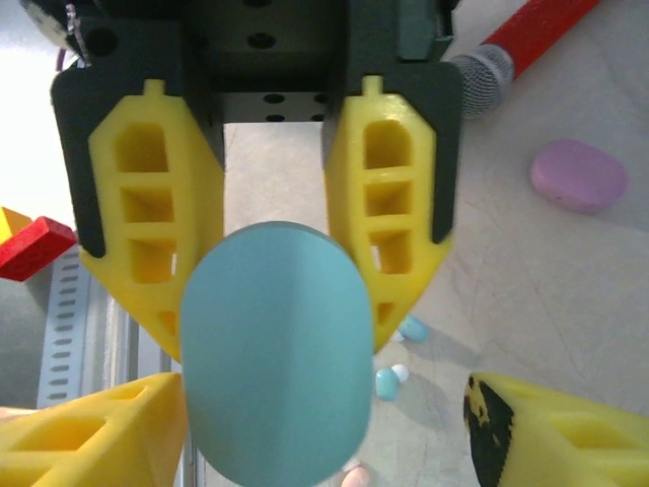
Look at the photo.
If this photo were printed on thin paper and viewed from the printed side, on which side would the red microphone be: right or left? -> Right
If only the right half of the picture were blacked out, would the red microphone be mostly blacked out too? -> Yes
